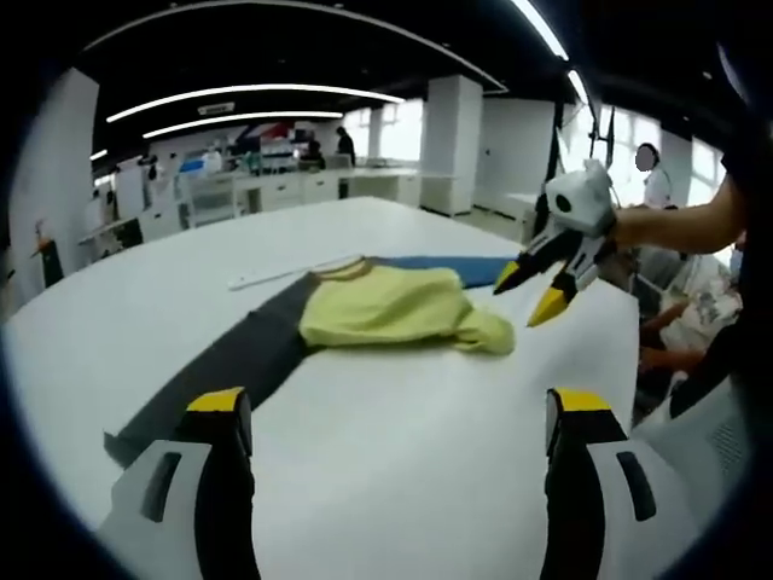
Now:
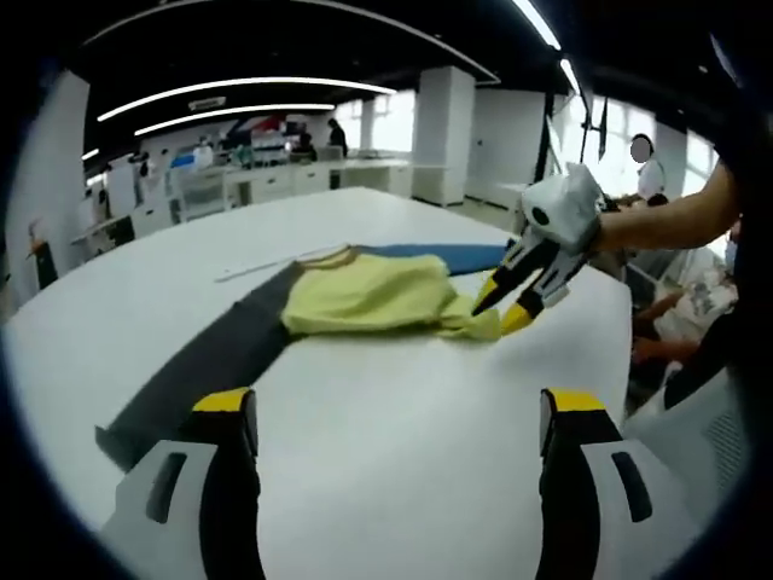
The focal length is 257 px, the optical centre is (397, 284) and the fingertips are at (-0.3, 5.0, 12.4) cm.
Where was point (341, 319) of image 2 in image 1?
[361, 332]
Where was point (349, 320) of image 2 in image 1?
[368, 333]
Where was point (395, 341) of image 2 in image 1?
[413, 354]
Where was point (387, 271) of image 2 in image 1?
[405, 284]
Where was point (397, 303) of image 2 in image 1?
[416, 317]
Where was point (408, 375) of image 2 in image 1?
[427, 387]
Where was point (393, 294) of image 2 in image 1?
[411, 307]
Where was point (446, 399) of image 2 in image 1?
[463, 410]
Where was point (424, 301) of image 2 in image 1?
[441, 314]
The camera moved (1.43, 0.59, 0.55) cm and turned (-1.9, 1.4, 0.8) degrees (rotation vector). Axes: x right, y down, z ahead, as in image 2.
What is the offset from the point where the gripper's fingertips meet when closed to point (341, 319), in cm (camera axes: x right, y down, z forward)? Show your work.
Match in image 1: (361, 332)
Lens distortion: too large to triangulate
Estimated depth ≈ 29.5 cm
Right of the camera ≈ -6.6 cm
Down from the camera ≈ 4.1 cm
From the fingertips = (right, down, depth) - fingertips = (-6.6, 4.1, 29.5) - (-0.3, 5.0, 12.4) = (-6.3, -0.9, 17.1) cm
Between the fingers? no
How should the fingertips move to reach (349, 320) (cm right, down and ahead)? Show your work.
Match in image 1: (368, 333)
Lens distortion: too large to triangulate
Estimated depth ≈ 29.7 cm
Right of the camera = (x - centre x) * depth / focal length = (349 - 397) * 29.7 / 257 = -5.5 cm
Down from the camera = (y - centre y) * depth / focal length = (320 - 284) * 29.7 / 257 = 4.2 cm
From the fingertips = (right, down, depth) - fingertips = (-5.5, 4.2, 29.7) - (-0.3, 5.0, 12.4) = (-5.2, -0.8, 17.3) cm
Between the fingers? no
